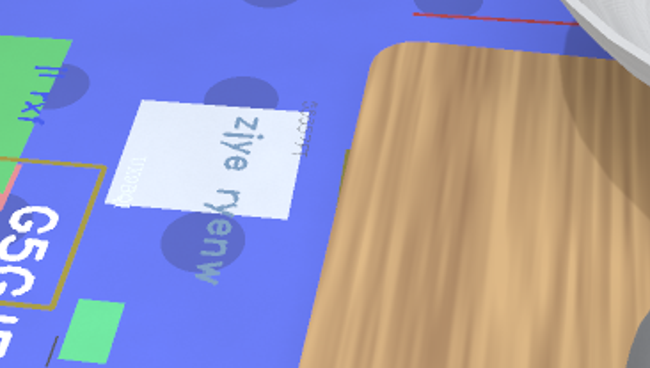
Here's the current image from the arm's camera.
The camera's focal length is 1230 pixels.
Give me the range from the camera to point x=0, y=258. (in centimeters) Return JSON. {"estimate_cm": 30}
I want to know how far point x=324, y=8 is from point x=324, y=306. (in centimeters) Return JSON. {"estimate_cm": 12}
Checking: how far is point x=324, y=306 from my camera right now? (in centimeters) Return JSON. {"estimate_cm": 29}
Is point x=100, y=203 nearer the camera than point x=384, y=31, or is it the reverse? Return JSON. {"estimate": "point x=100, y=203"}
